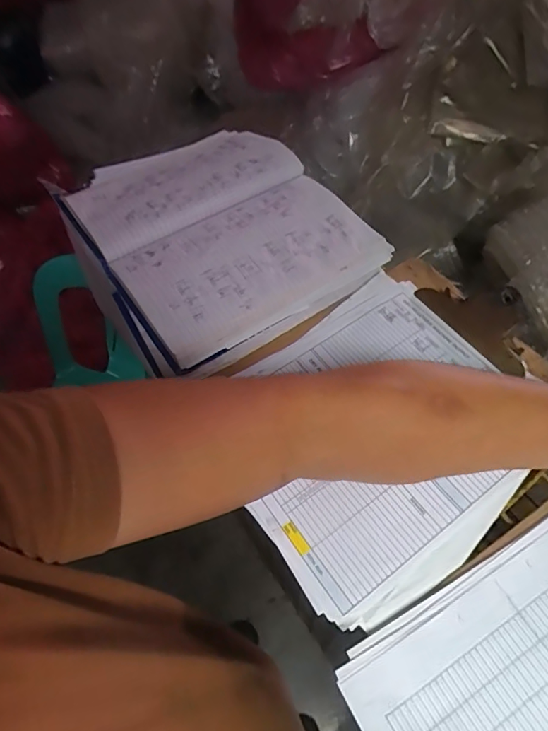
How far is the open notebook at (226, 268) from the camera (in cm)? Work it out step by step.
Edge pixels: (102, 310), (320, 184)
Actual size ≈ 30.4 cm
Size in the image = √((320 - 102)² + (310 - 184)²) = 252 px
Focal length ≈ 470 px
Distance = focal length · actual size / size in the image = 470 · 30.4 / 252 = 56.7 cm
